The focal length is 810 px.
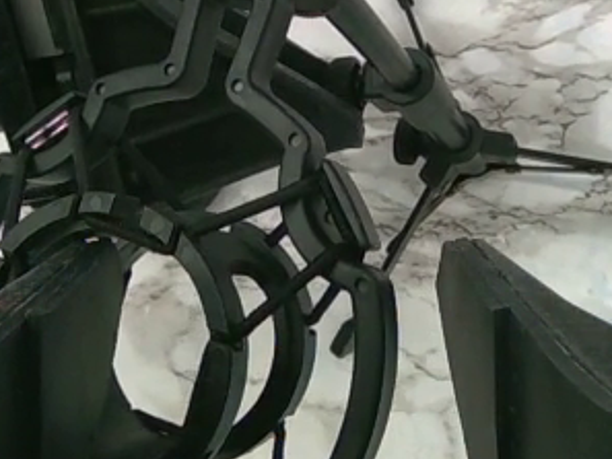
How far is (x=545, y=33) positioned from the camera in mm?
395

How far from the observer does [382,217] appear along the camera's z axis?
41.4 cm

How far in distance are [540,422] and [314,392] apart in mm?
331

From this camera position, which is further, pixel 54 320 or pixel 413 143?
pixel 413 143

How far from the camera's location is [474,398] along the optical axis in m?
0.13

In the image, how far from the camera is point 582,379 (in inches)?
3.26

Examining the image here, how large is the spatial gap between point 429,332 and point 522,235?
0.07 m

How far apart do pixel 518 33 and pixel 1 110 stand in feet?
0.89

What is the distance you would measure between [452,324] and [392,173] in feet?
0.90

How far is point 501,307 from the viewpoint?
0.351ft

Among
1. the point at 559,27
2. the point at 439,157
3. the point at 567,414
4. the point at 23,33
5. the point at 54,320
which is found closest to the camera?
the point at 567,414

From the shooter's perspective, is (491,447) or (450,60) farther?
(450,60)

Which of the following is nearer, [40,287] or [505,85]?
[40,287]

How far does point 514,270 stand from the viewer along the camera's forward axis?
0.12 m

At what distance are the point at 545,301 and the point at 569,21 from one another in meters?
0.32

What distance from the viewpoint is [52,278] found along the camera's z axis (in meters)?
0.12

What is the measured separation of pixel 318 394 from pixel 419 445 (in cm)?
5.6

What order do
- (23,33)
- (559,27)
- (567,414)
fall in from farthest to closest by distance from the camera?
1. (559,27)
2. (23,33)
3. (567,414)

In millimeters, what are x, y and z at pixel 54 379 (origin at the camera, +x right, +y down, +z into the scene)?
(-35, 21, 116)

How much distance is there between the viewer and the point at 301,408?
417 mm

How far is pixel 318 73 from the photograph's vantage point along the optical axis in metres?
0.27

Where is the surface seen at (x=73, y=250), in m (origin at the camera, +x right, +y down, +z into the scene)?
(-0.039, 0.003, 0.137)

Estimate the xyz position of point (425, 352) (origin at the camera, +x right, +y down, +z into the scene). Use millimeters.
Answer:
(58, 59, 398)
